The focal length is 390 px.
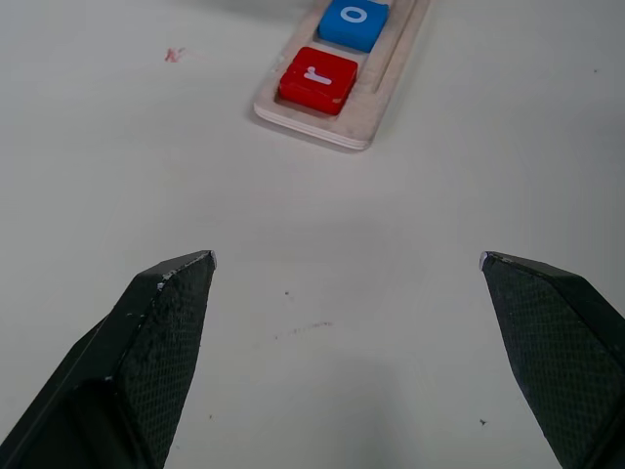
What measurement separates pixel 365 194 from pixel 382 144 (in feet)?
0.096

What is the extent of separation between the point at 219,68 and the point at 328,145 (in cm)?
6.8

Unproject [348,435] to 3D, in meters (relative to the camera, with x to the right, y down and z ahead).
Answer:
(0.011, 0.062, 0.120)

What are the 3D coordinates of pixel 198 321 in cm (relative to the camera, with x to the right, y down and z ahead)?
(-2.6, 2.0, 8.9)

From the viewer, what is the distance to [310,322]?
0.445 feet

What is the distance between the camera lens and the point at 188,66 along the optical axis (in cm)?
18.6

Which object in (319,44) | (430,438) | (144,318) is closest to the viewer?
(144,318)

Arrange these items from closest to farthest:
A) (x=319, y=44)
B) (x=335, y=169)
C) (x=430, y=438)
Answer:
(x=430, y=438) < (x=335, y=169) < (x=319, y=44)

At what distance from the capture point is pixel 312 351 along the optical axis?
132 mm

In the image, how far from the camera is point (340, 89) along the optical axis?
17.4cm

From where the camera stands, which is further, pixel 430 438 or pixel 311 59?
pixel 311 59

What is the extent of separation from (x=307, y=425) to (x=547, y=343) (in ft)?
0.250

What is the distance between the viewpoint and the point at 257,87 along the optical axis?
7.22 inches

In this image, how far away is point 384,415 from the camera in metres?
0.123

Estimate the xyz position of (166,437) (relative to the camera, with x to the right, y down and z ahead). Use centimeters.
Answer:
(-2.7, 3.7, 7.1)

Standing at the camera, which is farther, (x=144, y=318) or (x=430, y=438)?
(x=430, y=438)

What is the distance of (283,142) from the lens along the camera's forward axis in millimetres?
171

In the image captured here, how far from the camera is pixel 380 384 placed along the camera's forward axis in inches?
5.04

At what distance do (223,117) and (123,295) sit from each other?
12.2 centimetres

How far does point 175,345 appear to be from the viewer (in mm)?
75

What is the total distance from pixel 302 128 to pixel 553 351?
0.133 metres

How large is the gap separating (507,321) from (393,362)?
0.052m

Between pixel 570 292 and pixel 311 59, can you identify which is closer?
pixel 570 292
